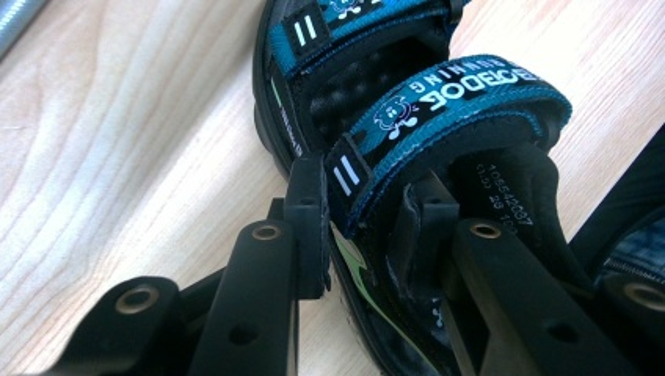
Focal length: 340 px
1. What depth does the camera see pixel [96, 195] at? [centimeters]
15.9 cm.
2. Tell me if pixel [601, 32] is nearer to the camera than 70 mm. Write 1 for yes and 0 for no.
0
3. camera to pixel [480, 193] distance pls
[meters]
0.102 m.
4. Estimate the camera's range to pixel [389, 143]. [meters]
0.090 m.
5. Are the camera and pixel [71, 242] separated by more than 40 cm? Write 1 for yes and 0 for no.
0
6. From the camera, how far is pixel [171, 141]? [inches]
6.3 in.
